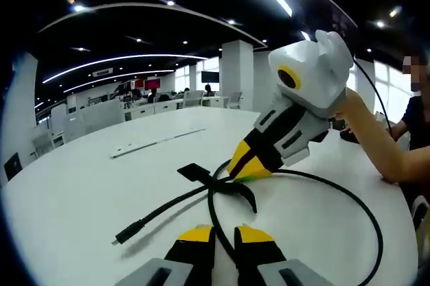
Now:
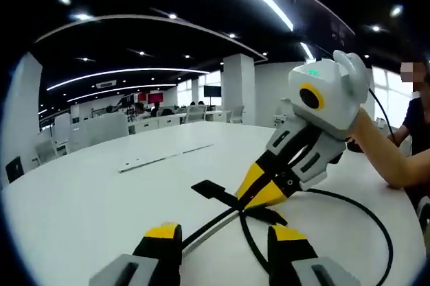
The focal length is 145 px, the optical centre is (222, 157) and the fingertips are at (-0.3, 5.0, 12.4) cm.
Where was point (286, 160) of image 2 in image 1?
[270, 137]
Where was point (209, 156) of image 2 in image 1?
[200, 140]
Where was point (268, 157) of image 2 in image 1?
[254, 135]
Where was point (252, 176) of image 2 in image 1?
[240, 152]
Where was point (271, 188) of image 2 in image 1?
[255, 163]
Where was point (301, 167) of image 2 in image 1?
[282, 143]
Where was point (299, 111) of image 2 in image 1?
[284, 91]
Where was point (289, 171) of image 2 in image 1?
[272, 148]
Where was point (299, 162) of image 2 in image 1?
[281, 139]
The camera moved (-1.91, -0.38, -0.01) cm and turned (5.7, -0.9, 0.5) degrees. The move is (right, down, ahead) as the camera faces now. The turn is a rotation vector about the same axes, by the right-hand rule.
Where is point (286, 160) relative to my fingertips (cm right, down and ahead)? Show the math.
In image 1: (270, 137)
Lens distortion: too large to triangulate
Depth ~ 15.8 cm
Right of the camera ~ 7.6 cm
Down from the camera ~ 0.3 cm
Offset = (right, down, depth) - fingertips = (7.6, 0.3, 15.8) - (-0.3, 5.0, 12.4) = (7.9, -4.7, 3.4) cm
Between the fingers? no
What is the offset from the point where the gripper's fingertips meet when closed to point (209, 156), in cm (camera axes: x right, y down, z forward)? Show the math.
In image 1: (200, 140)
Lens distortion: small
Corrected for the turn = (200, 140) rotated by (-5.7, 0.9, -0.5) degrees = (202, 155)
Shift in x = 202 - 209 = -7 px, too small to triangulate
Depth ~ 35.6 cm
Right of the camera ~ -3.0 cm
Down from the camera ~ -0.1 cm
Offset = (right, down, depth) - fingertips = (-3.0, -0.1, 35.6) - (-0.3, 5.0, 12.4) = (-2.7, -5.1, 23.2) cm
Between the fingers? no
